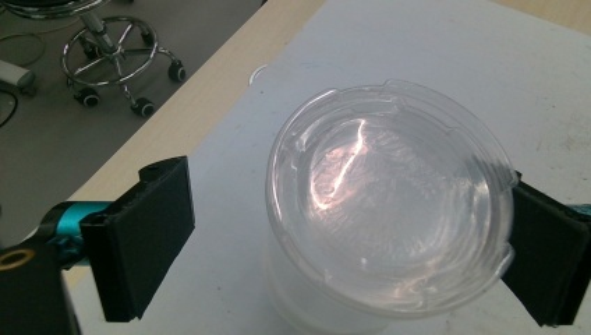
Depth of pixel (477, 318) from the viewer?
About 0.214 m.
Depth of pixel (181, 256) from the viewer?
About 0.231 m.
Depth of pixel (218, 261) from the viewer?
About 0.230 m.
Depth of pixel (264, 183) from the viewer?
About 0.259 m.
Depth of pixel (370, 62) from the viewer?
About 0.319 m.
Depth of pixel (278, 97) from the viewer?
About 0.298 m.
